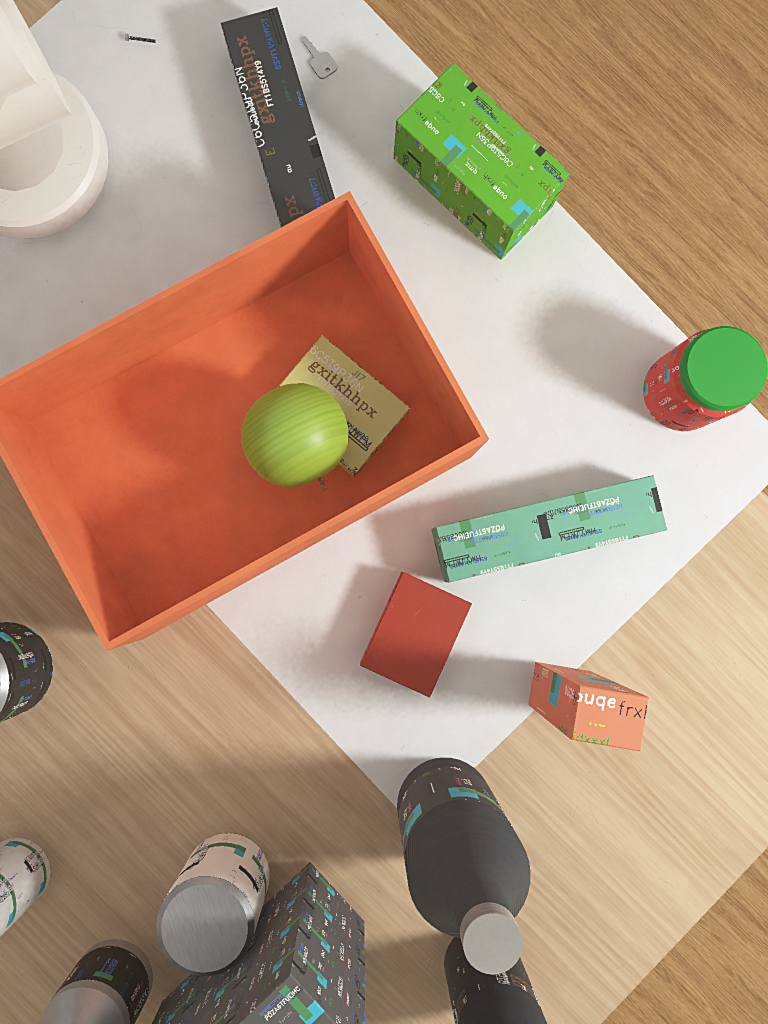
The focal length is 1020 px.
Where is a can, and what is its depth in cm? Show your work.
Location: (214, 905)
Edges: (174, 883), (256, 925)
Span in pixels = √((256 − 174)² + (925 − 883)²) = 92 px
Actual span ≈ 6.2 cm
Depth = focal length × actual span ÷ span in pixels = 1020 × 6.2 ÷ 92 = 68.7 cm
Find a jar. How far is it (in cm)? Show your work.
Location: (705, 378)
Edges: (685, 340), (724, 417)
Span in pixels = √((724 − 685)² + (417 − 340)²) = 86 px
Actual span ≈ 6.3 cm
Depth = focal length × actual span ÷ span in pixels = 1020 × 6.3 ÷ 86 = 74.7 cm
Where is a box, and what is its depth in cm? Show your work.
Location: (549, 529)
Edges: (438, 555), (660, 502)
Span in pixels = √((660 − 438)² + (555 − 502)²) = 228 px
Actual span ≈ 17.5 cm
Depth = focal length × actual span ÷ span in pixels = 1020 × 17.5 ÷ 228 = 78.3 cm
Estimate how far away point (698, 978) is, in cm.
167.6
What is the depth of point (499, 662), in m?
0.822
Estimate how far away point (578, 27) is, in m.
1.761
